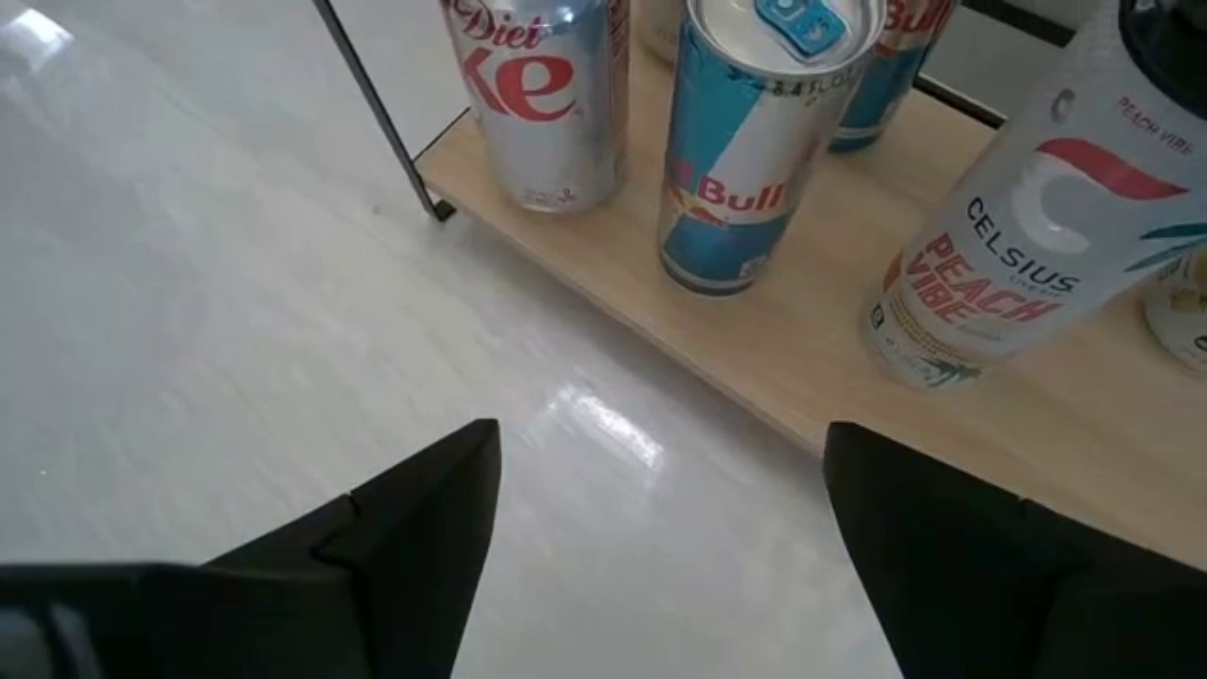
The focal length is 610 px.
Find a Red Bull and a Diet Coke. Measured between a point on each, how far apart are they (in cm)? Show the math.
Red Bull: at (755, 151), depth ≈ 17.9 cm
Diet Coke: at (538, 95), depth ≈ 21.7 cm
Difference across the image ≈ 7.5 cm
Depth difference = 21.7 - 17.9 = 3.8 cm
Distance = √(difference across the image² + depth difference²) = √(7.5² + 3.8²) = 8.4 cm
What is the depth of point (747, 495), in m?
0.28
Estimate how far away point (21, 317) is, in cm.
33.6
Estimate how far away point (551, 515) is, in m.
0.28
